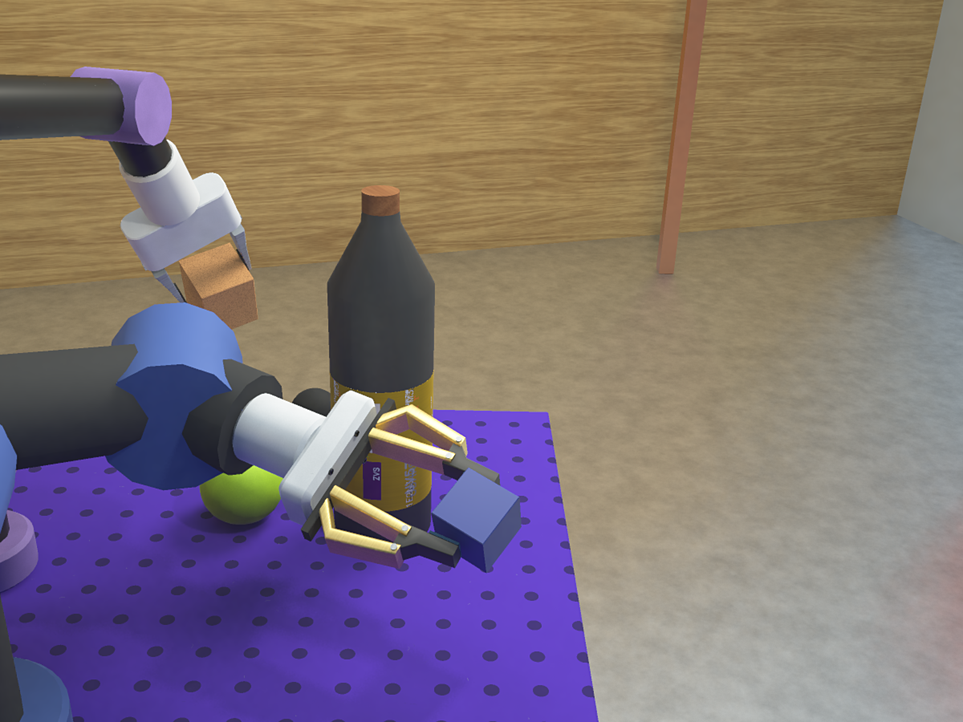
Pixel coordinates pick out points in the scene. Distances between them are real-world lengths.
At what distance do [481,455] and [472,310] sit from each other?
7.478ft

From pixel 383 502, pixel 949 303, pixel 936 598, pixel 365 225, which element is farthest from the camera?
pixel 949 303

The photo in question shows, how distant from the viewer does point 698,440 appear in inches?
103.15

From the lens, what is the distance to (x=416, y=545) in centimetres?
68.0

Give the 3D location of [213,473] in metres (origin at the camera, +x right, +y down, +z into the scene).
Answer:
(-0.193, 0.081, 0.751)

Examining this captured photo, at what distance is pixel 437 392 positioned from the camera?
2804 mm

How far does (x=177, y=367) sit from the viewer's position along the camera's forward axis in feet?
2.325

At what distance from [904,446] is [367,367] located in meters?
2.150

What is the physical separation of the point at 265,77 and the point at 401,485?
8.919ft

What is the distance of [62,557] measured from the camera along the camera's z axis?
88.4cm

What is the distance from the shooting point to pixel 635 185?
3.947 m

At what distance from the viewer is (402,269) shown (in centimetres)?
81.7

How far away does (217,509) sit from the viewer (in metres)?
0.908

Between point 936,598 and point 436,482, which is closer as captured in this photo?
point 436,482

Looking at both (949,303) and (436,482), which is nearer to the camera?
(436,482)

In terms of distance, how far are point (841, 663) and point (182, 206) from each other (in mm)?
1464

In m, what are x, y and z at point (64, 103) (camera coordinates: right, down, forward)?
(-0.339, -0.209, 0.846)
